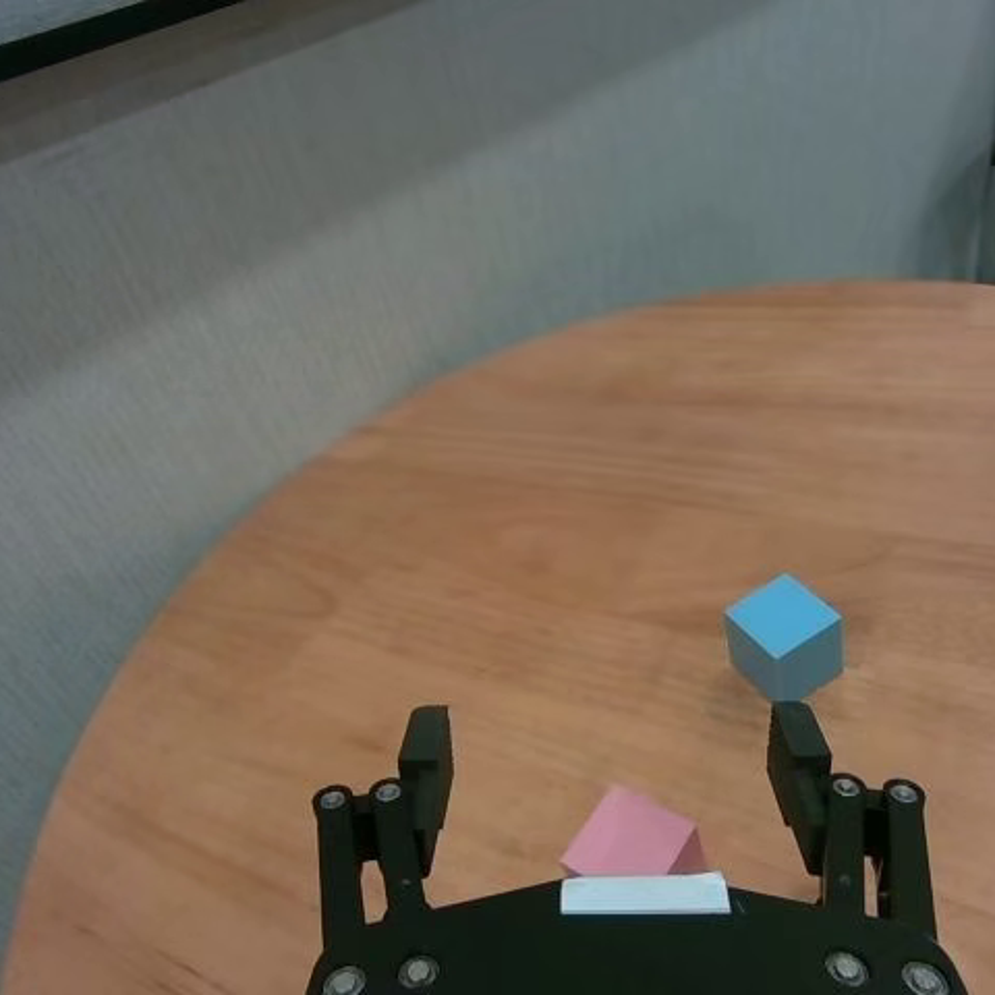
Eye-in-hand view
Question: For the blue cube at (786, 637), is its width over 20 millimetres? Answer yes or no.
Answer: Yes

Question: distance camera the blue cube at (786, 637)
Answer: About 284 millimetres

